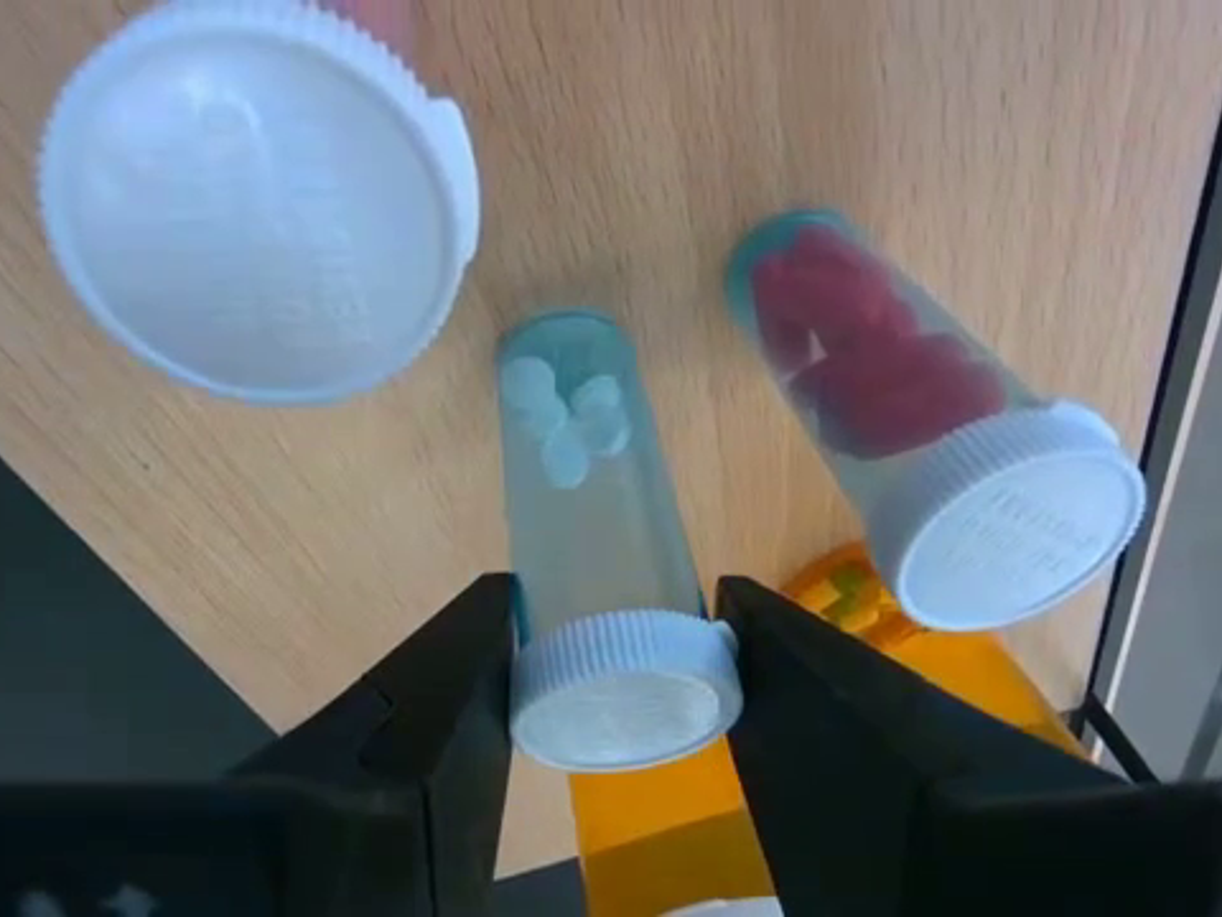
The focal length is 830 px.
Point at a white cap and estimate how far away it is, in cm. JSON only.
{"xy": [260, 177], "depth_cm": 4.9}
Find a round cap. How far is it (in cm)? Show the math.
Position in the image: (1006, 518)
Edge pixels: (891, 586), (1120, 449)
Span in the image = sqrt((1120 - 891)^2 + (586 - 449)^2) = 267 px
True span: about 2.5 cm
Distance from the camera = focal length * true span / span in the image = 830 * 2.5 / 267 = 7.8 cm
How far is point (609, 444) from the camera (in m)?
0.106
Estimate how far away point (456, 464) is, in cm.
14.4
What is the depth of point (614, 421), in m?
0.109
